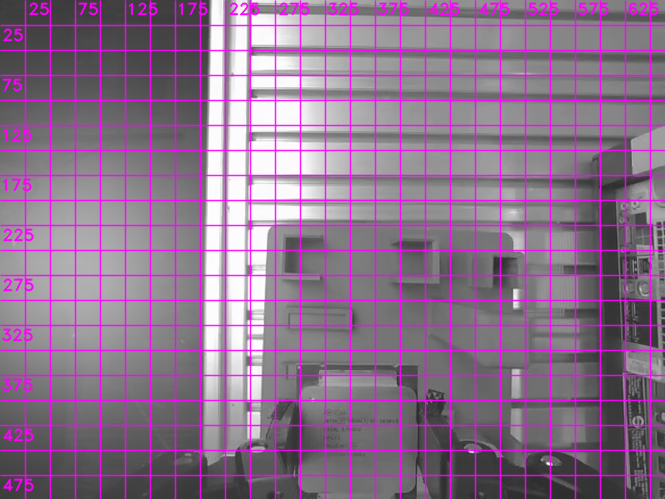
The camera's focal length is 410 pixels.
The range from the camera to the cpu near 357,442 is 147 millimeters.
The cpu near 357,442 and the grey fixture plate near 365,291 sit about 217 millimeters from each other.
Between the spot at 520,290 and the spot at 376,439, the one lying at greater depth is the spot at 520,290.
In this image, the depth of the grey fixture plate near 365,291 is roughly 360 millimeters.
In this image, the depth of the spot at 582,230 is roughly 375 millimeters.
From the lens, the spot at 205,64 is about 1202 millimeters away.
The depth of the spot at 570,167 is 375 millimeters.
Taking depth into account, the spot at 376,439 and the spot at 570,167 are 340 millimeters apart.
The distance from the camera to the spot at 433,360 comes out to 359 millimeters.
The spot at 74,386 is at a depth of 1158 millimeters.
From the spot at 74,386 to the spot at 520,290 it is 1245 millimeters.
